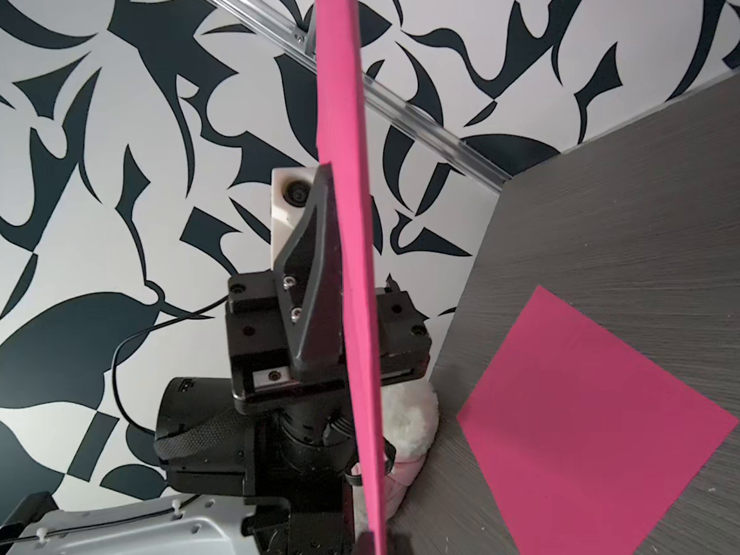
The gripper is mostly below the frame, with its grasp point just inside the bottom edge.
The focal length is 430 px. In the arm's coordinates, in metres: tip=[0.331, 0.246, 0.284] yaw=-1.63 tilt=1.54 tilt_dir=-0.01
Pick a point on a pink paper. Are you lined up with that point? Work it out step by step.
Pink paper: pixel (594, 436)
Where the gripper would land if it went straight down: right of the picture
Gap right in the picture ≈ -0.082 m
Gap up in the picture ≈ 0.234 m
Picture right, in the arm's axes = (cos(yaw), sin(yaw)) = (cos(-1.63), sin(-1.63)) = (-0.059, -0.998)
Picture up, in the arm's axes = (-sin(yaw), cos(yaw)) = (0.998, -0.059)
Move = gap right × picture right + gap up × picture up = -0.082 × (-0.059, -0.998) + 0.234 × (0.998, -0.059) = (0.238, 0.068) m
Target = tip + move = (0.331, 0.246) + (0.238, 0.068) = (0.569, 0.314) m
Length of the move = √(0.238² + 0.068²) = 0.248 m
Lined up (within 0.02 m)? 0.248 ≥ 0.02, so no
